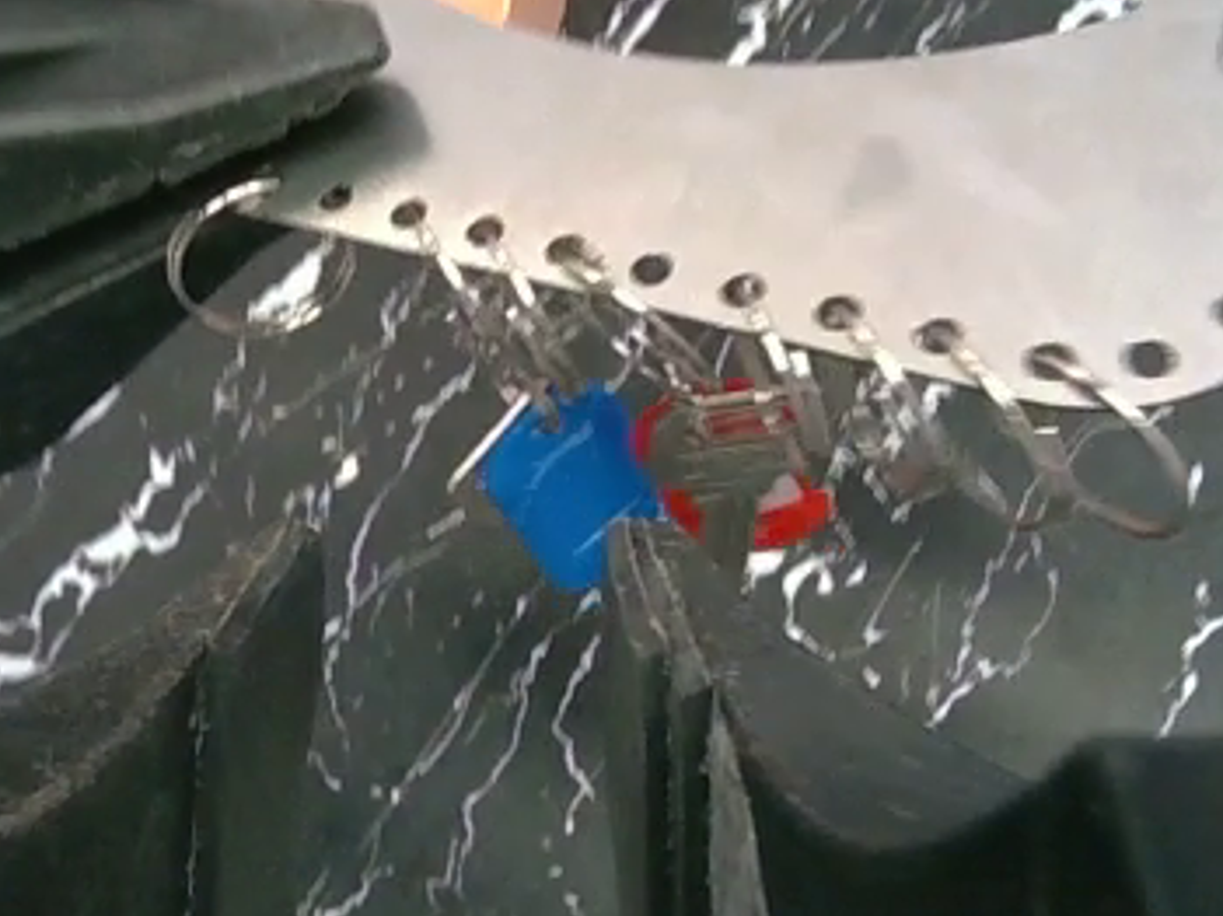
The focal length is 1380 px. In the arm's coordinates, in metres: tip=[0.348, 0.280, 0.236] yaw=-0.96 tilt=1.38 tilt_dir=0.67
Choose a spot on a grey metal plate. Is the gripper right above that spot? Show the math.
Grey metal plate: at (1070, 187)
Going straight down, the gripper lands at: (747, 862)
Error right in the image ≈ 0.067 m
Error up in the image ≈ 0.025 m
Image right, in the arm's axes = (cos(yaw), sin(yaw)) = (cos(-0.96), sin(-0.96)) = (0.574, -0.819)
Image up, in the arm's axes = (-sin(yaw), cos(yaw)) = (0.819, 0.574)
Move = error right × image right + error up × image up = 0.067 × (0.574, -0.819) + 0.025 × (0.819, 0.574) = (0.059, -0.041) m
Target = tip + move = (0.348, 0.280) + (0.059, -0.041) = (0.407, 0.239) m
Length of the move = √(0.059² + (-0.041)²) = 0.072 m
Lined up (within 0.02 m)? 0.072 ≥ 0.02, so no
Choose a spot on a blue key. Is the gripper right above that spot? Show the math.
Blue key: at (567, 480)
Going straight down, the gripper lands at: (747, 862)
Error right in the image ≈ 0.006 m (measured parallel to the ground, though from here the point appears left of the landing spot)
Error up in the image ≈ 0.016 m
Image right, in the arm's axes = (cos(yaw), sin(yaw)) = (cos(-0.96), sin(-0.96)) = (0.574, -0.819)
Image up, in the arm's axes = (-sin(yaw), cos(yaw)) = (0.819, 0.574)
Move = error right × image right + error up × image up = 0.006 × (0.574, -0.819) + 0.016 × (0.819, 0.574) = (0.017, 0.004) m
Target = tip + move = (0.348, 0.280) + (0.017, 0.004) = (0.365, 0.284) m
Length of the move = √(0.017² + 0.004²) = 0.017 m
Lined up (within 0.02 m)? 0.017 < 0.02, so yes
